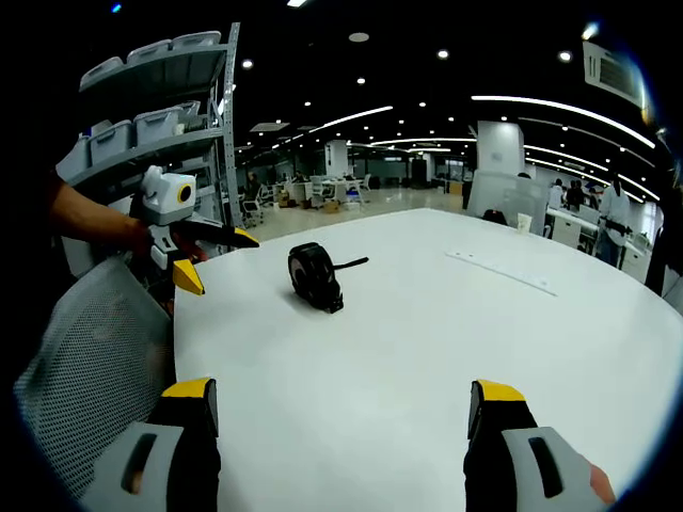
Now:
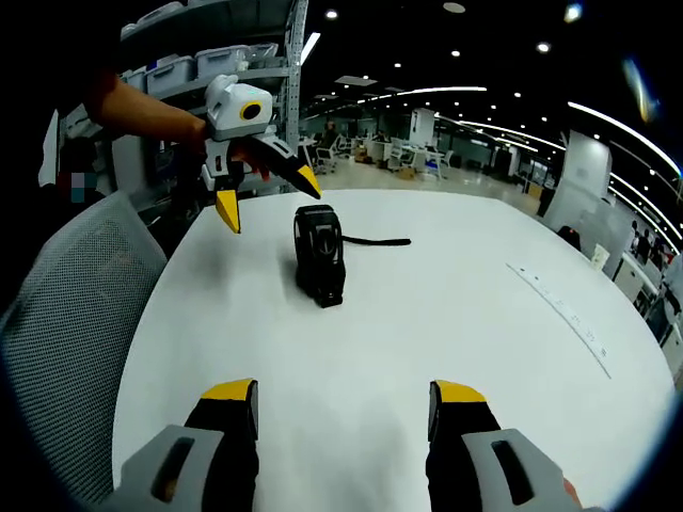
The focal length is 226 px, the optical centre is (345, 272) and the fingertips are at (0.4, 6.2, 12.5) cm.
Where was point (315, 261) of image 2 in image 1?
[319, 281]
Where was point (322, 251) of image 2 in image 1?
[324, 272]
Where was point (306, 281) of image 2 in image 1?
[314, 298]
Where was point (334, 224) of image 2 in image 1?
[324, 253]
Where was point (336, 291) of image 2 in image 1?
[337, 300]
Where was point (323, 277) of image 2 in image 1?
[326, 292]
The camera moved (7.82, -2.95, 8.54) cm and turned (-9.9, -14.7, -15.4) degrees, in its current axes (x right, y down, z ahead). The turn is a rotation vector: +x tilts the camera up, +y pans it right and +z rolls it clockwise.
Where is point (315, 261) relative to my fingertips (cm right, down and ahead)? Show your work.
Match in image 1: (319, 281)
Lens distortion: small
With the camera's turn undone = (319, 281) rotated by (9.9, 14.7, 15.4) degrees = (381, 243)
Disparity in x = 381 - 315 = 66 px
Pixels from centre = 381 - 345 = 36 px
Depth = (focal length · move right - pixels from centre · move ahead) / disparity = (226 · 7.82 - 36 · 8.54) / 66 = (1767.32 - 307.44) / 66 = 1459.88 / 66 = 22.1 cm
Right of the camera = (x - centre x) · depth / focal length = (315 - 345) · 22.1 / 226 = -2.9 cm
Down from the camera = (y - centre y) · depth / focal length = (261 - 272) · 22.1 / 226 = -1.1 cm
From the fingertips = (right, down, depth) - fingertips = (-2.9, -1.1, 22.1) - (0.4, 6.2, 12.5) = (-3.3, -7.3, 9.6) cm
Would closing now pinch that exact spot? no
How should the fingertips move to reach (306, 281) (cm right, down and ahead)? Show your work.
Match in image 1: (314, 298)
Lens distortion: small
With the camera's turn undone = (314, 298) rotated by (9.9, 14.7, 15.4) degrees = (371, 258)
Disparity in x = 371 - 306 = 65 px
Pixels from centre = 371 - 345 = 26 px
Depth = (focal length · move right - pixels from centre · move ahead) / disparity = (226 · 7.82 - 26 · 8.54) / 65 = (1767.32 - 222.04) / 65 = 1545.28 / 65 = 23.8 cm
Right of the camera = (x - centre x) · depth / focal length = (306 - 345) · 23.8 / 226 = -4.1 cm
Down from the camera = (y - centre y) · depth / focal length = (281 - 272) · 23.8 / 226 = 0.9 cm
From the fingertips = (right, down, depth) - fingertips = (-4.1, 0.9, 23.8) - (0.4, 6.2, 12.5) = (-4.5, -5.3, 11.3) cm
Would closing now pinch that exact spot? no
